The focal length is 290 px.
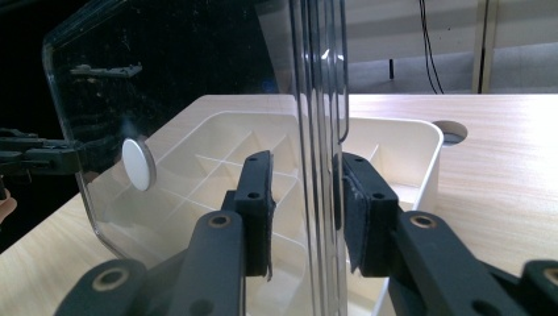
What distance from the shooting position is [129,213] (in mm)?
255

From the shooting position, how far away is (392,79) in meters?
1.730

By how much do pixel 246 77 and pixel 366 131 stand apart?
0.183 meters

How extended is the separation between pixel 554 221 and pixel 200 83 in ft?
0.918

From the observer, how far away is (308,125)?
0.079 metres

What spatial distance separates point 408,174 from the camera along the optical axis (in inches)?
10.98

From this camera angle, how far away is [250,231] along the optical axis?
76 mm

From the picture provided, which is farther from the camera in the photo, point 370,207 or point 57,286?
point 57,286

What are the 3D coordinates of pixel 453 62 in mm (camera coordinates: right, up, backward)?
(995, 541, -1616)

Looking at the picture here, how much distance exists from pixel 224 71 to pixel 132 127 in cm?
11.6

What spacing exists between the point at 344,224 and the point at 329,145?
0.088 feet

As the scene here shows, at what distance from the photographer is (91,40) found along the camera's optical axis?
0.758ft

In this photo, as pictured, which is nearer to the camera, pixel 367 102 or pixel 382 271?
pixel 382 271

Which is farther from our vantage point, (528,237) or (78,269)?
(78,269)

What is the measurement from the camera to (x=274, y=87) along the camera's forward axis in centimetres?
11.0

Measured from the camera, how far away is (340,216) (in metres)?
0.090

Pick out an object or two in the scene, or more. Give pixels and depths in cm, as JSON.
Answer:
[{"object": "lid", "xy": [198, 84], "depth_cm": 16.6}, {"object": "box", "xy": [402, 141], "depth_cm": 26.4}]

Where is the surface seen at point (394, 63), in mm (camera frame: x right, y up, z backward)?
(755, 612, -1862)
